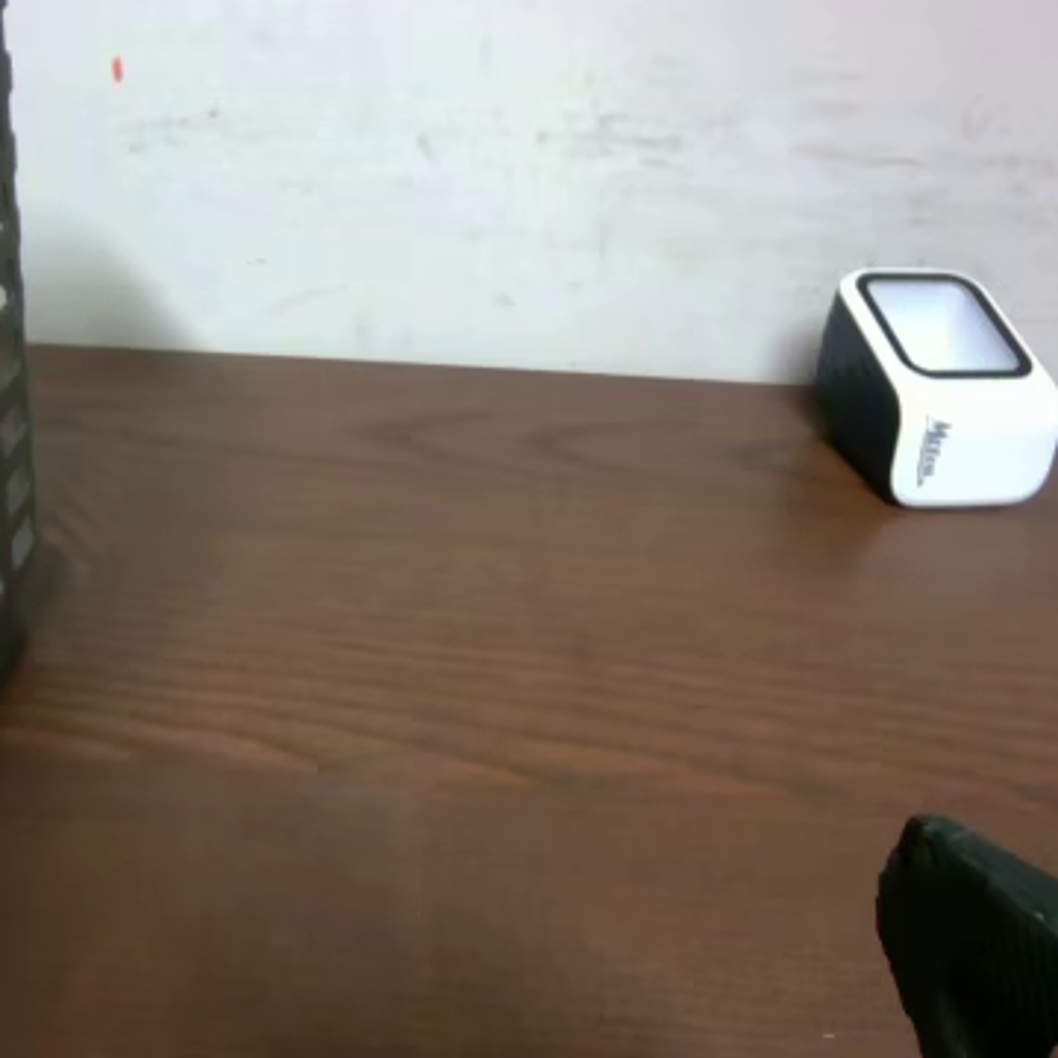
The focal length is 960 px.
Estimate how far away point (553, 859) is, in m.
0.295
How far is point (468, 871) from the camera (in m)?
0.290
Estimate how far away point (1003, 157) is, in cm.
54.5
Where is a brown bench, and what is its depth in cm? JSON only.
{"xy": [498, 677], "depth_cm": 36.3}
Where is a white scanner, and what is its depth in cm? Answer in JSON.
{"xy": [941, 389], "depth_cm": 45.4}
